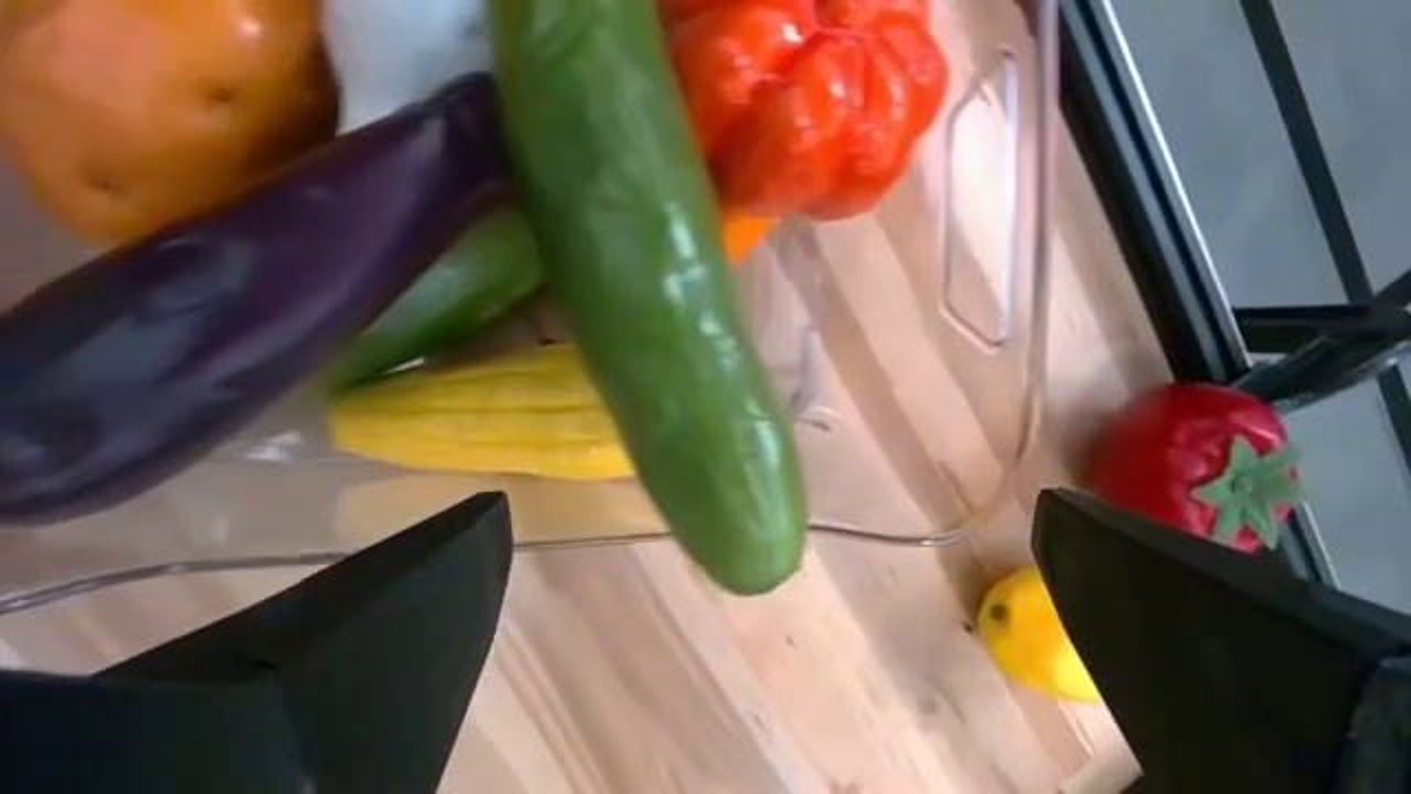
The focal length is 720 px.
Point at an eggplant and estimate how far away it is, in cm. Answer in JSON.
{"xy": [199, 331], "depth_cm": 14.5}
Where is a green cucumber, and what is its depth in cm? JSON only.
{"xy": [651, 287], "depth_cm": 14.8}
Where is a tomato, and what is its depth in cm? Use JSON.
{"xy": [1202, 462], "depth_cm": 26.2}
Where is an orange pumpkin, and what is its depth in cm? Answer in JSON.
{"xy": [166, 93], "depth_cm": 15.9}
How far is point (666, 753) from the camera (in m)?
0.269
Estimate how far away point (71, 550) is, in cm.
21.0
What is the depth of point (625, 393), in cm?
15.4
